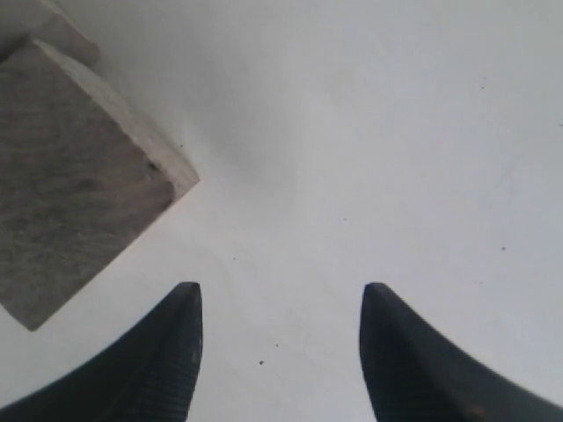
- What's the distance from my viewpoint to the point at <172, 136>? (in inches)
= 6.0
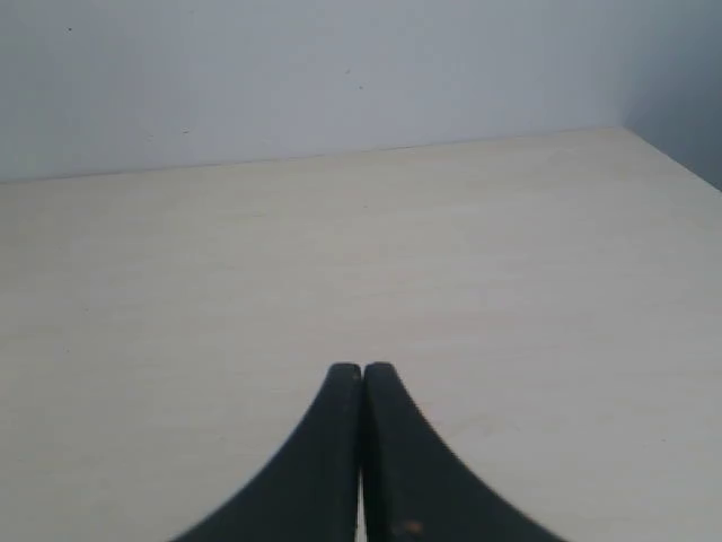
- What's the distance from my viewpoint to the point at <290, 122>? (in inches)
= 25.2
